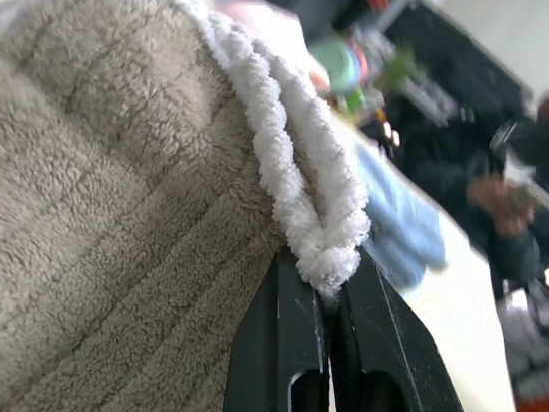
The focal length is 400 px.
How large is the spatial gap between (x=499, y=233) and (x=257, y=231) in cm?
96.2

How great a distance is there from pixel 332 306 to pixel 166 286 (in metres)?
0.039

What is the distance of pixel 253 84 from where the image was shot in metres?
0.095

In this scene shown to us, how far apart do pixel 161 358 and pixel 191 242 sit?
2.6cm

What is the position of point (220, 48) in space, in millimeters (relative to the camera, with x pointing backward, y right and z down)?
(-100, -14, -40)

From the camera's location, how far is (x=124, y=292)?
3.37 inches

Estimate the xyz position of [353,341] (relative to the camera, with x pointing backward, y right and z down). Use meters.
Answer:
(-0.063, 0.013, 0.022)

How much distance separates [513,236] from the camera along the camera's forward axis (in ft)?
2.899

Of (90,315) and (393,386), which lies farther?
(90,315)

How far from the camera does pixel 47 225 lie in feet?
0.279

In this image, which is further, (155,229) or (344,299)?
(155,229)

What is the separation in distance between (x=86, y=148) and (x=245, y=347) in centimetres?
5.9

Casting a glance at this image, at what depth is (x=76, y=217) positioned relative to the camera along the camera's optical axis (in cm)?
8.7

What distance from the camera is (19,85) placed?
8.9 cm

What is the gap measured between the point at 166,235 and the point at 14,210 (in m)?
0.032

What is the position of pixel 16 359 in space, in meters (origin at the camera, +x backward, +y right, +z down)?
(-0.077, -0.051, 0.030)

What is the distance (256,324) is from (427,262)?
1.111 ft

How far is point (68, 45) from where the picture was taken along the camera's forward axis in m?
0.090

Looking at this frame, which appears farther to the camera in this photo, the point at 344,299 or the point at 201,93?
the point at 201,93

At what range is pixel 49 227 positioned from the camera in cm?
8.5

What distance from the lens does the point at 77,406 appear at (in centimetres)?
7.7
